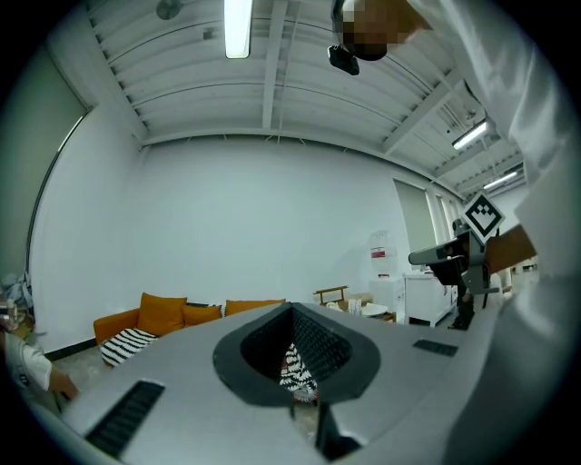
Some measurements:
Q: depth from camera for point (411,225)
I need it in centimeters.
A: about 214.7 cm
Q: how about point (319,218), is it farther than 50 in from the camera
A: yep
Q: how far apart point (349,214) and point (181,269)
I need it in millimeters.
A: about 2074 mm
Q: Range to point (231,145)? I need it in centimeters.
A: about 168.9 cm
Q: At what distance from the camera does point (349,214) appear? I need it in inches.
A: about 66.8 in
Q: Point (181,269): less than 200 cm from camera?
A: yep
